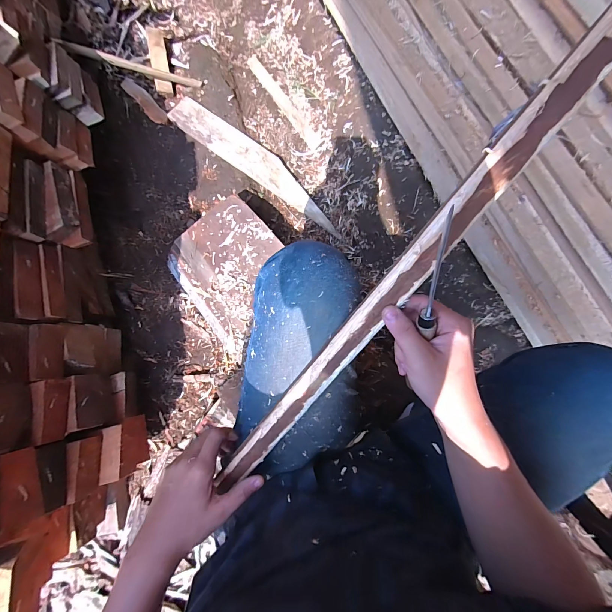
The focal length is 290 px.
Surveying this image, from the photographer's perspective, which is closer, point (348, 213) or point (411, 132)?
point (411, 132)

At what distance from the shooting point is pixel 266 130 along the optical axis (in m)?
1.105

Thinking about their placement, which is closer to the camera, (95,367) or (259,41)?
(95,367)

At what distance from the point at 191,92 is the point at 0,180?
72.7cm

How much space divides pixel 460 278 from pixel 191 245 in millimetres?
800

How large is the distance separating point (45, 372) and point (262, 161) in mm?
865

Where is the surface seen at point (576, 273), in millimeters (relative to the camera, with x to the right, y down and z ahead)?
(532, -64, 574)

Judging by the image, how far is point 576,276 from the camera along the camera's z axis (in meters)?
0.577

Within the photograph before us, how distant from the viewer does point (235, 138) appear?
1.028 meters

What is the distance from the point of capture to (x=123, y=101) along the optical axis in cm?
109.9

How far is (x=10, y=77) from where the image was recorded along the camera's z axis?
65.3 cm

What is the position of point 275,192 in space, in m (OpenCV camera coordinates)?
(-0.110, -0.402, 1.034)

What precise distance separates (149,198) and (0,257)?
504 mm

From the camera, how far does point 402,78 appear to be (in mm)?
774

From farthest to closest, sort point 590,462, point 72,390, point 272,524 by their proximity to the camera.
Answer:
point 72,390
point 590,462
point 272,524

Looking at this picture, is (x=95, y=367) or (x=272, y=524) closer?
(x=272, y=524)

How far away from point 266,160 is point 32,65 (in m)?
0.607

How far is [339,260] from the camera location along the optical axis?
1.028 feet

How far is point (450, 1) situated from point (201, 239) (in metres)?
0.828

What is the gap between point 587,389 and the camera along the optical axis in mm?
337

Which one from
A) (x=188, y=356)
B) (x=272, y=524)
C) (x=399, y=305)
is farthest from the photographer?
(x=188, y=356)

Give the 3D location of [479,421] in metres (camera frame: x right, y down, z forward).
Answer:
(0.152, 0.101, 0.256)

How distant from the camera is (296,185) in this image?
3.338 ft
